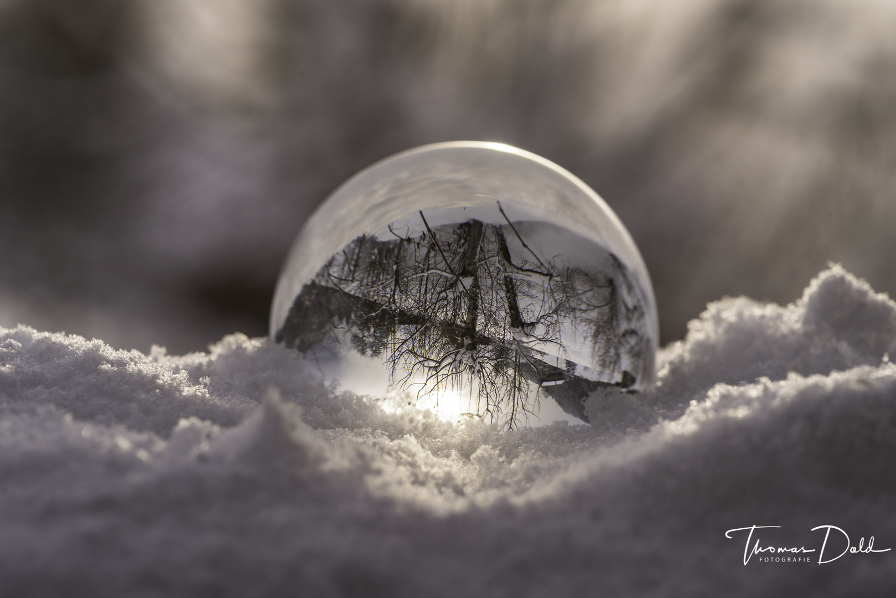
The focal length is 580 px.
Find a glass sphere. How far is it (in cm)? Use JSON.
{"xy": [470, 287], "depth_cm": 11.4}
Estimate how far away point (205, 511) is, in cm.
7.2
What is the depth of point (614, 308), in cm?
12.4
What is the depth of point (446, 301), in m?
0.114
